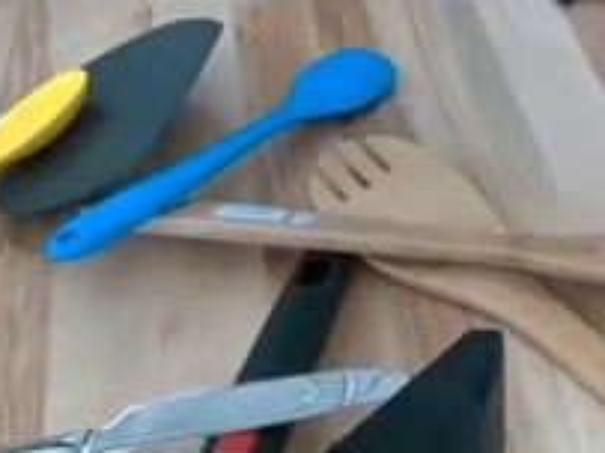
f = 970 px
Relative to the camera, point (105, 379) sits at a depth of 16 in.
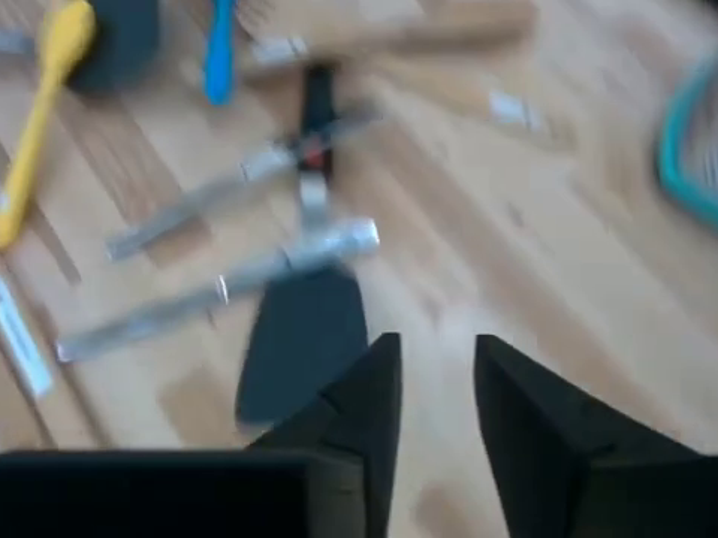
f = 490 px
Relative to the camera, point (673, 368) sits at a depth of 13 in.
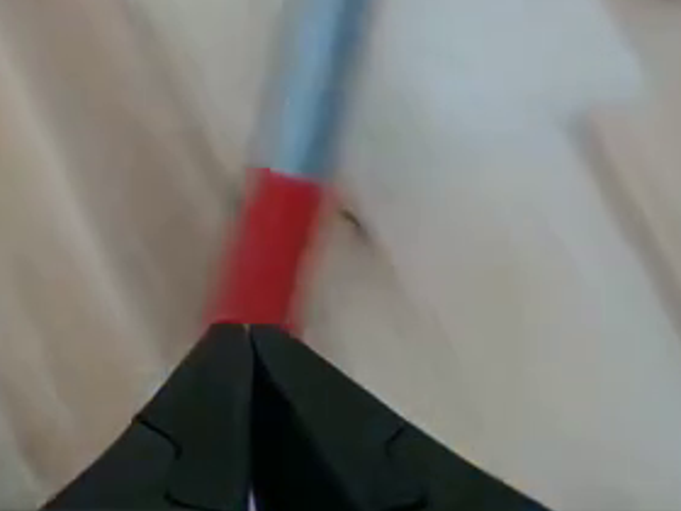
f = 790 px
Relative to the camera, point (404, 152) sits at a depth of 8 in.
